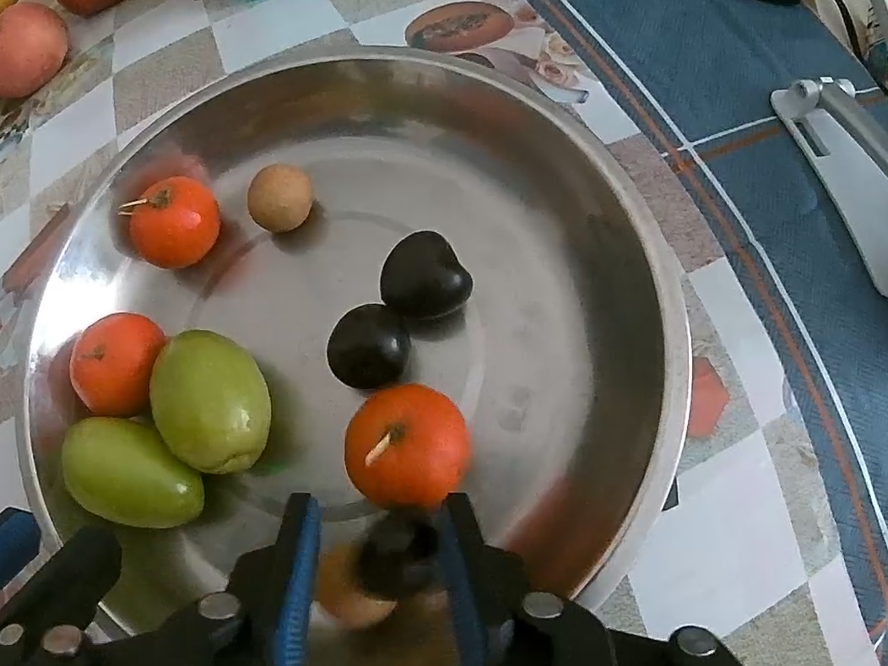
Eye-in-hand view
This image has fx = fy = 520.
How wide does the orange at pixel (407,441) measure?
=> 35 millimeters.
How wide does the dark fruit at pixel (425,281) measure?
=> 27 millimeters.
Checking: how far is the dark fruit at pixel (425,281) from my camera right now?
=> 153 millimeters.
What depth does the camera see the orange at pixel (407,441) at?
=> 136 millimeters.
